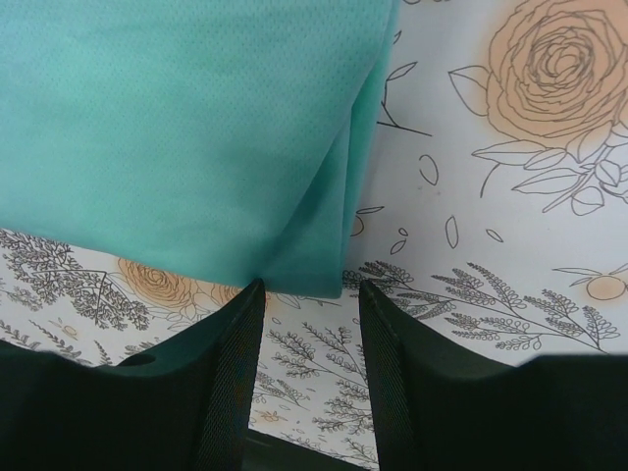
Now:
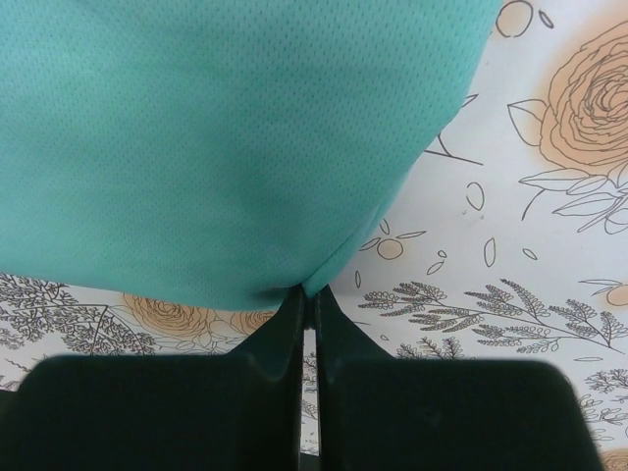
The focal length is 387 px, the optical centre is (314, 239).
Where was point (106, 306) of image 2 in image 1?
[105, 273]
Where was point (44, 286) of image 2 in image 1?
[54, 250]
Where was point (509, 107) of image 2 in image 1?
[450, 74]
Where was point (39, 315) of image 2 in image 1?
[52, 278]
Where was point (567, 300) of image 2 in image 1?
[543, 291]
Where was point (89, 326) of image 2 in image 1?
[93, 292]
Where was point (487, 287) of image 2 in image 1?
[454, 270]
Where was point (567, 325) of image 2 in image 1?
[547, 319]
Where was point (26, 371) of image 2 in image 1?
[45, 333]
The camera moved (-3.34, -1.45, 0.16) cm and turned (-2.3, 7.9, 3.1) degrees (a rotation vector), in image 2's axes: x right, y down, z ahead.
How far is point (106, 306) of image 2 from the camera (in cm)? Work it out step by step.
In image 1: (105, 273)
Lens distortion: small
With the camera's turn undone = (105, 273) rotated by (2.3, -7.9, -3.1) degrees = (33, 273)
Shift in x = 33 − 106 = -73 px
Pixels from centre = 33 − 314 = -281 px
Depth = (focal length × move right − pixels from centre × move ahead) / shift = (387 × (-3.34) − (-281) × 0.16) / (-73) = (-1292.58 − (-44.96)) / (-73) = -1247.62 / (-73) = 17.1 cm
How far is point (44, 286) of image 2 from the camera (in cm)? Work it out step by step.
In image 1: (54, 250)
Lens distortion: small
With the camera's turn undone = (54, 250) rotated by (2.3, -7.9, -3.1) degrees = (-31, 252)
Shift in x = -31 − 44 = -75 px
Pixels from centre = -31 − 314 = -345 px
Depth = (focal length × move right − pixels from centre × move ahead) / shift = (387 × (-3.34) − (-345) × 0.16) / (-75) = (-1292.58 − (-55.2)) / (-75) = -1237.38 / (-75) = 16.5 cm
